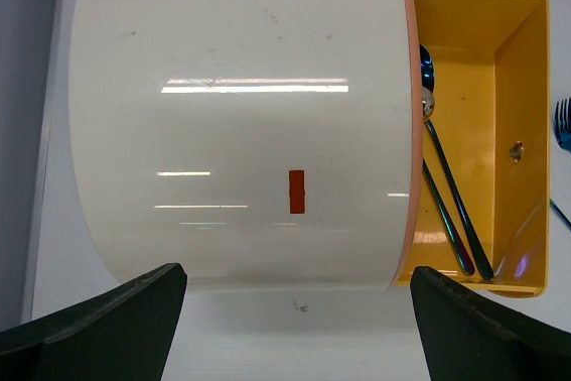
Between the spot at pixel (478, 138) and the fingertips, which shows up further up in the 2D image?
The spot at pixel (478, 138)
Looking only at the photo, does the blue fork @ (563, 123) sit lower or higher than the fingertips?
Higher
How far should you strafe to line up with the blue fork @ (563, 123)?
Right: 29.3 centimeters
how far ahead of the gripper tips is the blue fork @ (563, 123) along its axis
29.8 centimeters
